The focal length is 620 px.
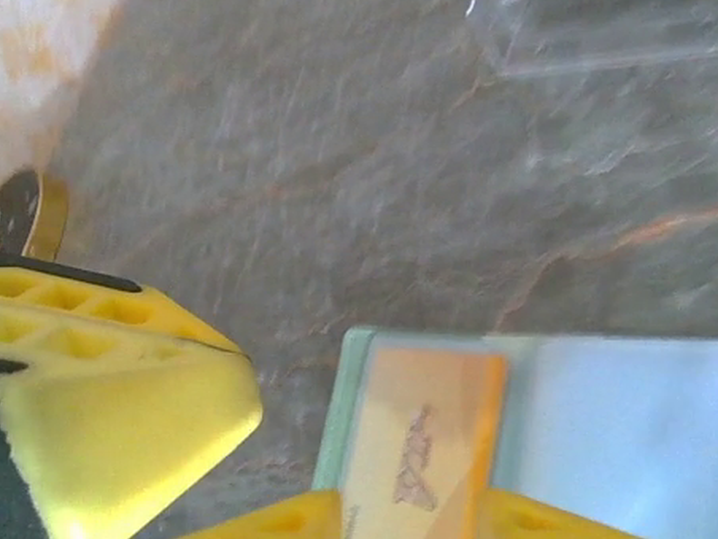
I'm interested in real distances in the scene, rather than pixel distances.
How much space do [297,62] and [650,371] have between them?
27.0 centimetres

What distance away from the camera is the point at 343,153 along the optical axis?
0.991 ft

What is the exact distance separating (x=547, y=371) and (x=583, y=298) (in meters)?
0.03

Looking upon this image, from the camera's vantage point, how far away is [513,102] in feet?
0.80

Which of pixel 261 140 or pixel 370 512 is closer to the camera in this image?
pixel 370 512

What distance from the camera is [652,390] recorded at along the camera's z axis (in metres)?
0.16

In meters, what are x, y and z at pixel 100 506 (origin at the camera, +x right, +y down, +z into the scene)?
(-0.040, 0.037, 0.098)

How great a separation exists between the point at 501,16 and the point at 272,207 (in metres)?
0.14

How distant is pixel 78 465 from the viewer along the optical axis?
96 mm

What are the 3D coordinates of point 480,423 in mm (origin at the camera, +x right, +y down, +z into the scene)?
(38, 49, 192)

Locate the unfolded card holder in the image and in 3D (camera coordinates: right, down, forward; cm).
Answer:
[642, 434], at (7.6, 4.5, 16.0)

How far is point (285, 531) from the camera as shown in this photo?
3.01 inches

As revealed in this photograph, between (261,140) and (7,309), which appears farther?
(261,140)

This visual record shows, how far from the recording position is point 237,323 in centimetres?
30.5

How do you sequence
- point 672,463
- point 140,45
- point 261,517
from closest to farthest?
point 261,517, point 672,463, point 140,45

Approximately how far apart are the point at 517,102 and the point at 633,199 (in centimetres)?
7.0

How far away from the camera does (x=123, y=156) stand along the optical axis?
46.7cm

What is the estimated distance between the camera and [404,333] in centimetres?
23.5
